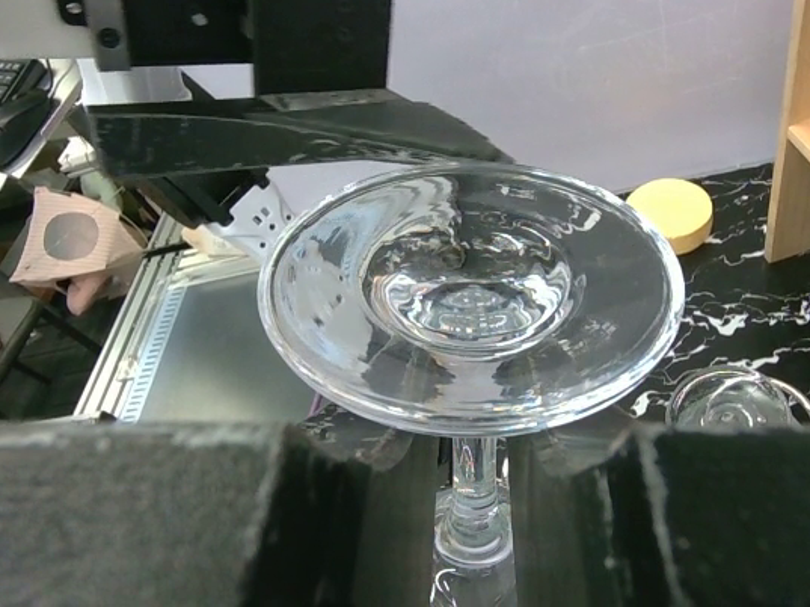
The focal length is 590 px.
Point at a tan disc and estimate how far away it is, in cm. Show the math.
Pixel: (676, 206)
Opposite edges: (652, 182), (706, 238)
Span in pixels = sqrt((706 - 652)^2 + (238 - 182)^2) = 78 px
Real span ≈ 10.3 cm
Depth = focal length * real span / span in pixels = 590 * 10.3 / 78 = 77.9 cm
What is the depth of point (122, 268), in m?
2.169
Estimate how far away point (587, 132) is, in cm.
81.0
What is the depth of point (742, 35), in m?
0.705
